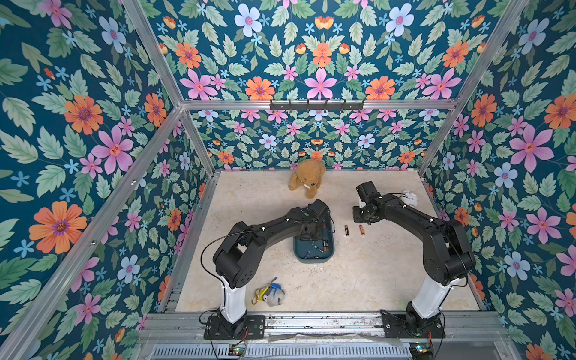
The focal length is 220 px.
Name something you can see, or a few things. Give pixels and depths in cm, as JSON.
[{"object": "brown teddy bear", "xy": [308, 175], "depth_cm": 97.8}]
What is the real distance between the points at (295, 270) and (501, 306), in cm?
74.1
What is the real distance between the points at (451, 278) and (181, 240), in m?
1.03
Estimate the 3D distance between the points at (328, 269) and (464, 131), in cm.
82.3
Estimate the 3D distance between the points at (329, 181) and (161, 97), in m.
0.83
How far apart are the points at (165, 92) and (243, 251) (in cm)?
72.4
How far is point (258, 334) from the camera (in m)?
0.74
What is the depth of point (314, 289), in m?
0.84
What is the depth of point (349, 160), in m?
1.22
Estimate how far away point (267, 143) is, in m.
1.13
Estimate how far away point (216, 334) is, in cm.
74.0
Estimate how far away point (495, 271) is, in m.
0.80
